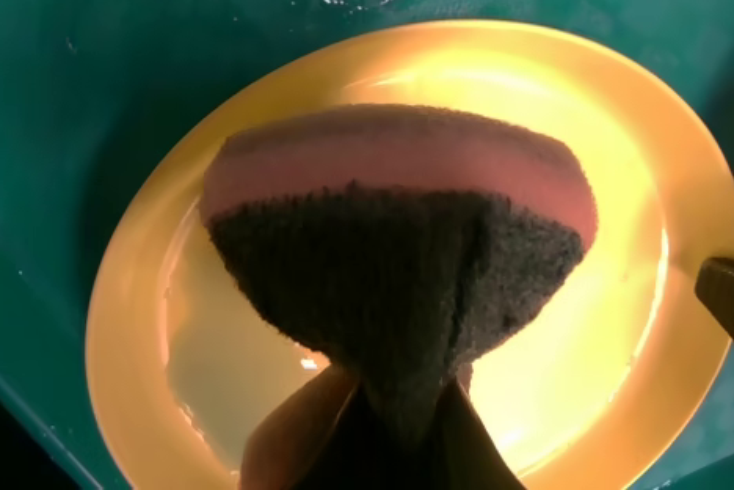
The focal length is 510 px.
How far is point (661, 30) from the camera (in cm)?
13.8
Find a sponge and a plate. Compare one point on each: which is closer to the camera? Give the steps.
Sponge: pixel (399, 215), depth ≈ 6.7 cm
Plate: pixel (590, 388), depth ≈ 18.3 cm
Depths: 6.7 < 18.3
Closer: sponge
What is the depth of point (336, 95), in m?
0.129
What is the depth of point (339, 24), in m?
0.122
